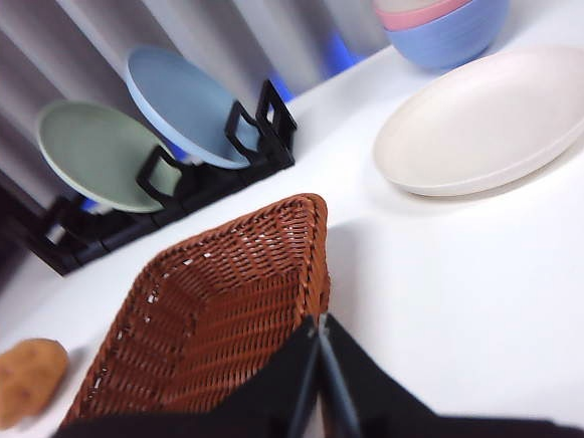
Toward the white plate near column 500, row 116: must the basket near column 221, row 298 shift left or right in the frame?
right
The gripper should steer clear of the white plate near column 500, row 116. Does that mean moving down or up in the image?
down
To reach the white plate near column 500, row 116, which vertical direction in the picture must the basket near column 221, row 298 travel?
up
